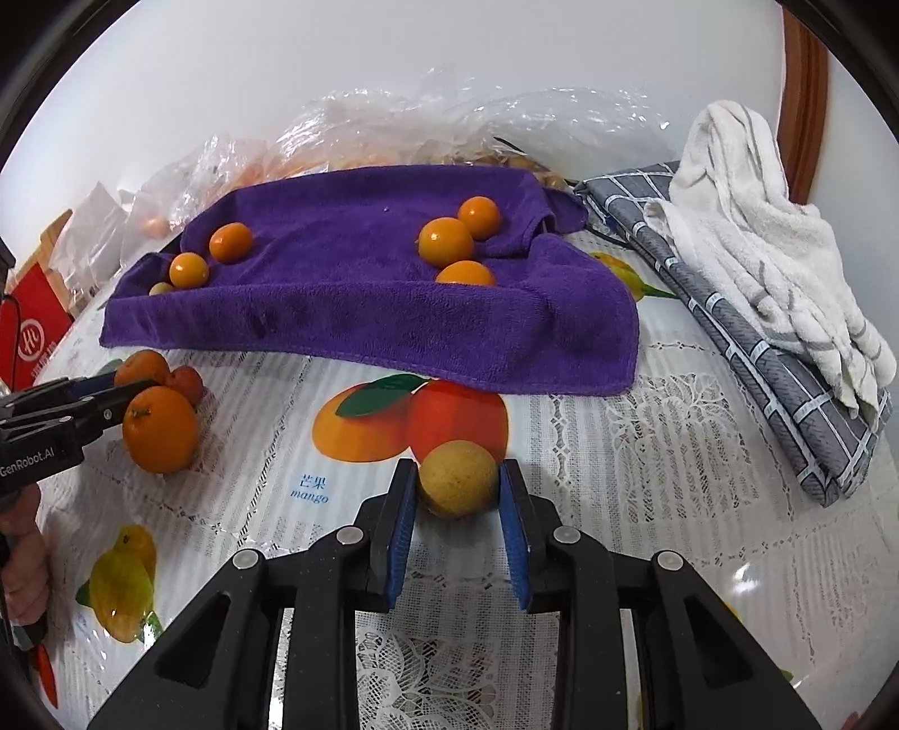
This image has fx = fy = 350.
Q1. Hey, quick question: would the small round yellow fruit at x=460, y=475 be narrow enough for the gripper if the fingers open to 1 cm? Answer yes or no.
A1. no

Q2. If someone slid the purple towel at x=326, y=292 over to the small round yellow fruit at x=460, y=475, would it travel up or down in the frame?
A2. down

